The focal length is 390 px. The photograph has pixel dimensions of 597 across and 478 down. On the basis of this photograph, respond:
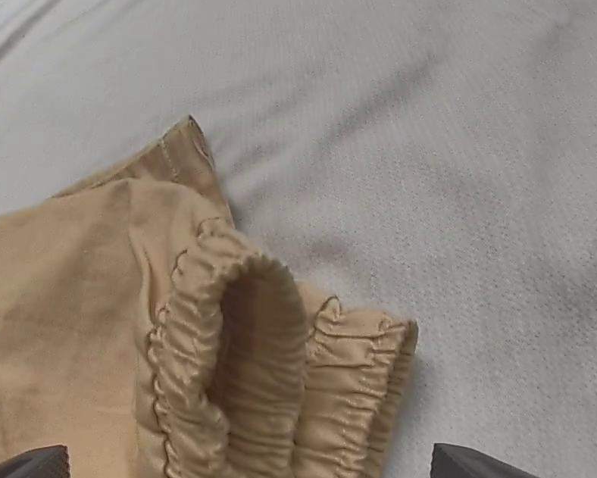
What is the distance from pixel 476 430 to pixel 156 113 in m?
0.231

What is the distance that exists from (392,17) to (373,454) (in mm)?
206

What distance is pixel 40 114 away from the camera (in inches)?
11.96

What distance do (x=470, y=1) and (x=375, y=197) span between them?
0.433 ft

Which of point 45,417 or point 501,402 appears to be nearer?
point 501,402

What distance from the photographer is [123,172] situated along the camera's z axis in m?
0.196

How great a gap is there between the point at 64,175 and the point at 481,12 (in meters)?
0.271

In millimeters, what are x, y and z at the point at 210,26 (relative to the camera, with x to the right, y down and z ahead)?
(-60, -153, 259)

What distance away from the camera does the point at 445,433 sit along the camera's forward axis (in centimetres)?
10.5

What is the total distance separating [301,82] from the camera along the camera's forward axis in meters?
0.195

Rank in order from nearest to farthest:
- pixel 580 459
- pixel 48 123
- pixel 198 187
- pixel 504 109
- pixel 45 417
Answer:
1. pixel 580 459
2. pixel 45 417
3. pixel 504 109
4. pixel 198 187
5. pixel 48 123

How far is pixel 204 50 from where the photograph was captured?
24.5 cm

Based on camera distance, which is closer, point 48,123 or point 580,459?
point 580,459

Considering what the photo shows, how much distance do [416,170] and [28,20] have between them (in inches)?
24.54

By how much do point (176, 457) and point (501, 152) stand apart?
0.147 m

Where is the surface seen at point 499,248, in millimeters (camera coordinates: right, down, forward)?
(66, 3, 124)

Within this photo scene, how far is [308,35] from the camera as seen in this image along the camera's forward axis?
0.699ft

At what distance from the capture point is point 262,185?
0.561 ft

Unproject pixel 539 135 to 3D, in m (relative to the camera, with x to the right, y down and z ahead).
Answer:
(0.092, -0.039, 0.138)

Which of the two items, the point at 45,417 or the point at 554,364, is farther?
the point at 45,417

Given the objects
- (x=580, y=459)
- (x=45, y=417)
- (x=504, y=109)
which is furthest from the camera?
(x=504, y=109)

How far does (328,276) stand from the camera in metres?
0.141

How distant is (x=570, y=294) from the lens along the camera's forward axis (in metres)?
0.110
